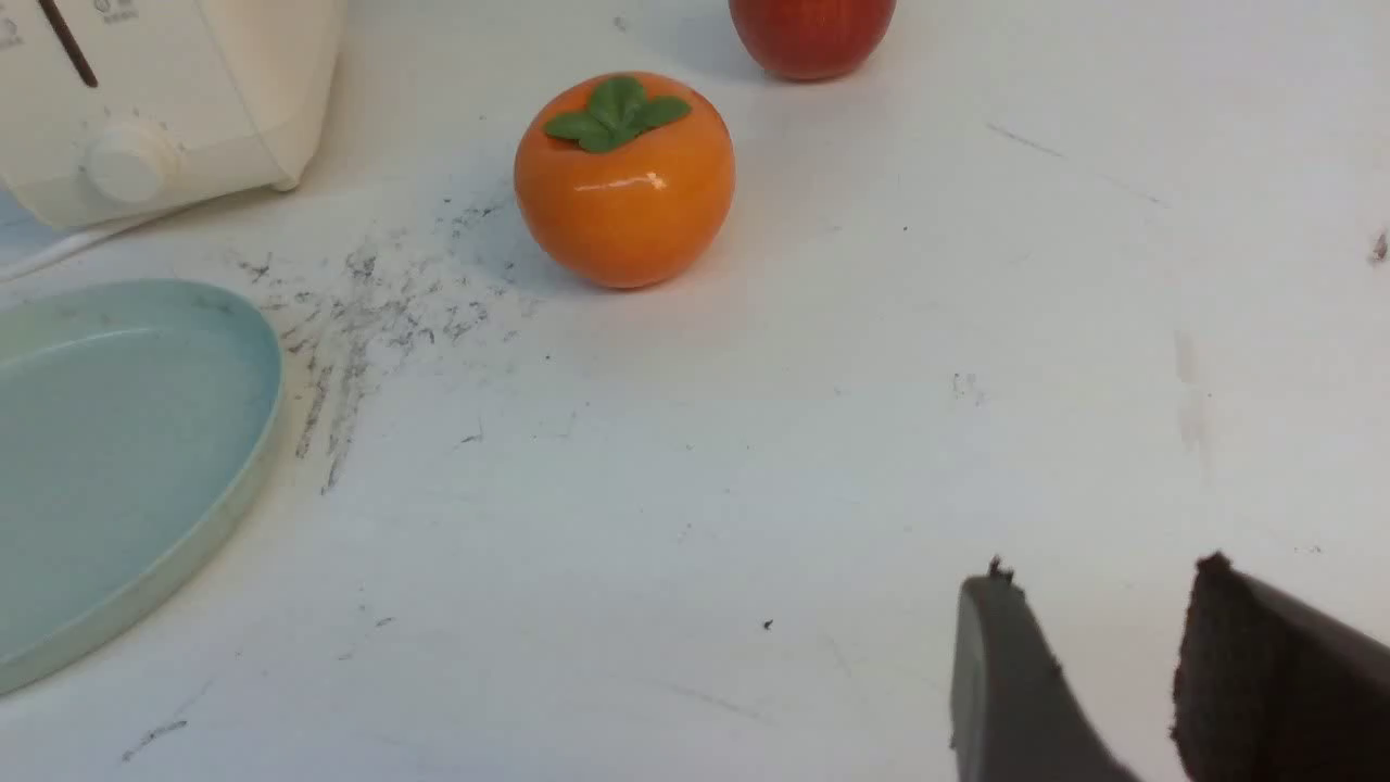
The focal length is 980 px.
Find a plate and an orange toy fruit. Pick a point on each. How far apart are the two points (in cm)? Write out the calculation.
Plate: pixel (142, 367), depth: about 38.1 cm
Orange toy fruit: pixel (624, 153), depth: about 34.3 cm
Difference across the image: about 20.3 cm
Depth difference = 38.1 - 34.3 = 3.8 cm
Total distance = sqrt(difference across the image^2 + depth difference^2) = sqrt(20.3^2 + 3.8^2) = 20.7 cm
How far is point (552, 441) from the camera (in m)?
0.327
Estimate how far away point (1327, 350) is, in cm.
30.8
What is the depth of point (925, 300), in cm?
35.3
